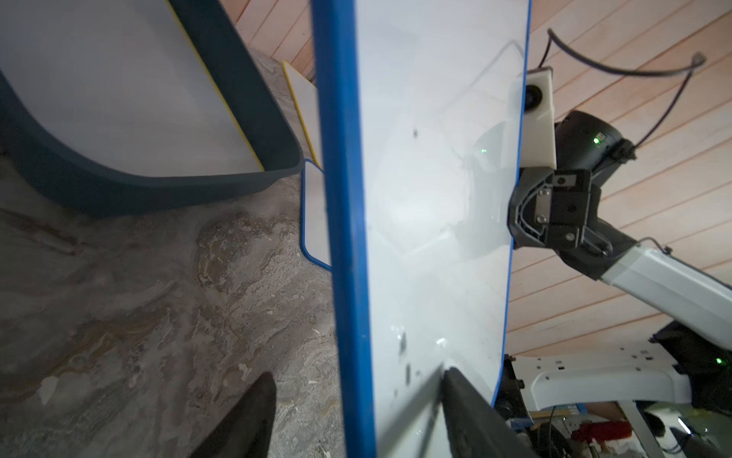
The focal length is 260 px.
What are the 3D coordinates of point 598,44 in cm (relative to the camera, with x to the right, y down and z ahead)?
(50.7, -37.7, 54.3)

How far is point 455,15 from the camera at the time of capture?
0.071 metres

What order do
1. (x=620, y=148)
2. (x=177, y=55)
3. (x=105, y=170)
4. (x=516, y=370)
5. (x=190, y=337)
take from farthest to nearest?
1. (x=516, y=370)
2. (x=177, y=55)
3. (x=620, y=148)
4. (x=190, y=337)
5. (x=105, y=170)

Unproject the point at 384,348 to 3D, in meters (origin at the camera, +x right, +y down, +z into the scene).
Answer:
(0.006, 0.026, 0.062)

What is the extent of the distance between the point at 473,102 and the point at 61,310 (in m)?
0.250

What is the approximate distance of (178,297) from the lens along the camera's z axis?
0.697ft

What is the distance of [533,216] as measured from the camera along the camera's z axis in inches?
8.32

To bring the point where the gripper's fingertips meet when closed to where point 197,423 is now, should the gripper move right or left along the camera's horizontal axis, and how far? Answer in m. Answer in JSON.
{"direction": "left", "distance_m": 0.119}

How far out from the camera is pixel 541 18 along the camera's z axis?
56.4 centimetres

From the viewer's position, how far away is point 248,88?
0.334m

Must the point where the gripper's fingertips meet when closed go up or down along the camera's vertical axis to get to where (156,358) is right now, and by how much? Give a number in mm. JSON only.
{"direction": "down", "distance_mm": 33}

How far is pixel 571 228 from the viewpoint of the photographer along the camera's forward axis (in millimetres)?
214

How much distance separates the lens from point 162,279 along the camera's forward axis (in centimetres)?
20.9

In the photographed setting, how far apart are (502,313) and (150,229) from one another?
293 millimetres

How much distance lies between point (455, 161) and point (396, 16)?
45 mm

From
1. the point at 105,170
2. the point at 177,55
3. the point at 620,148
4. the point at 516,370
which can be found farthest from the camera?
the point at 516,370

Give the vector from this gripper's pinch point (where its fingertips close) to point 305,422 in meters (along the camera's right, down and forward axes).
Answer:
(-0.054, 0.125, 0.160)

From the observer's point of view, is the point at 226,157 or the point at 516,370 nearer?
the point at 226,157

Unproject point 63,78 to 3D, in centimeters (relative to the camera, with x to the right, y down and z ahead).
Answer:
(-22.2, -11.0, 19.2)

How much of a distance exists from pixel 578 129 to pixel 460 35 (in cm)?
27.4

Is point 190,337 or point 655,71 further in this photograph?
point 655,71

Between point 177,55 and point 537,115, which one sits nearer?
point 537,115

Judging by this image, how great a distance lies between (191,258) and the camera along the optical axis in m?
0.234

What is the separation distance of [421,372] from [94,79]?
12.43 inches

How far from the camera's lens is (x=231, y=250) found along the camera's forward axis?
271 mm

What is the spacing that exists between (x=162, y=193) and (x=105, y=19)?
0.211 metres

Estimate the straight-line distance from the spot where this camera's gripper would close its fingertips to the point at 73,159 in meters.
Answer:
0.180
